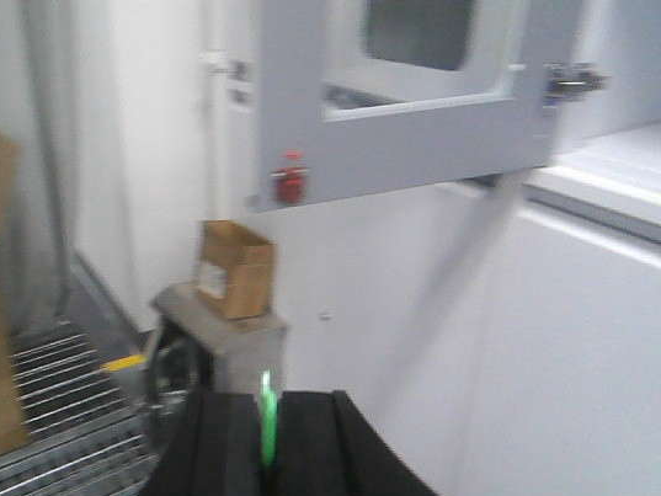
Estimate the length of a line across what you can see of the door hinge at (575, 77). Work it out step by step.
True size ≈ 4.5 cm
Edge pixels: (575, 63), (577, 100)
Size in the image = √((577 − 575)² + (100 − 63)²) = 37 px
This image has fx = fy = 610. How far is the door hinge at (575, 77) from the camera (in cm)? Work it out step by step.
Depth = focal length × true size / size in the image = 610 × 4.5 / 37 = 74.2 cm
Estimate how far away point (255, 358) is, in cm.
150.3
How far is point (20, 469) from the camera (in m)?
1.306
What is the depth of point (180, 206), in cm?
180.0
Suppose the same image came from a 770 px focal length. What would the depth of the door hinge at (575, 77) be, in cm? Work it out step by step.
Depth = focal length × true size / size in the image = 770 × 4.5 / 37 = 93.6 cm
